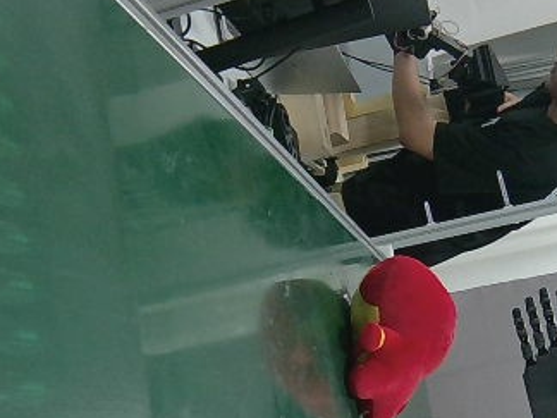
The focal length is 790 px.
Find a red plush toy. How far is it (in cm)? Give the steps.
Position in the image: (385, 355)
Edges: (400, 412), (404, 257)
Span in the image = sqrt((404 - 400)^2 + (412 - 257)^2) = 155 px
Actual span: about 17.1 cm
Depth = focal length * actual span / span in the image = 790 * 17.1 / 155 = 87.2 cm
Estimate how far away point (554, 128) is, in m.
1.828
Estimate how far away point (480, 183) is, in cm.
186.7
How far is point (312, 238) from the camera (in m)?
0.765
